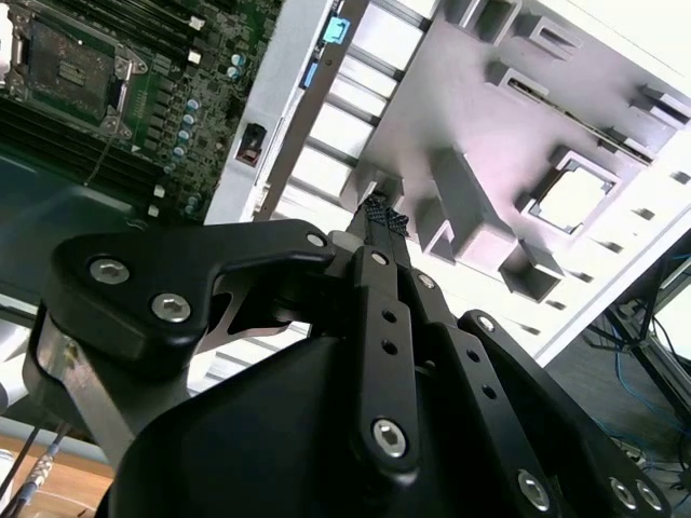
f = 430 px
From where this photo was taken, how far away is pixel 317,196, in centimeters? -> About 39.1 cm.
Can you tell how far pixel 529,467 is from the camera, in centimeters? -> About 6.9 cm.
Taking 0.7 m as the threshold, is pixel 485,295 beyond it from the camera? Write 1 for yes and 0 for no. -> 0
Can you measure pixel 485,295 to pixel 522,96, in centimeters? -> About 19.9 cm.
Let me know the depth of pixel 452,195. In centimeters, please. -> About 31.1 cm.
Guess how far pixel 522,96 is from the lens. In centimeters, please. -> About 33.2 cm.
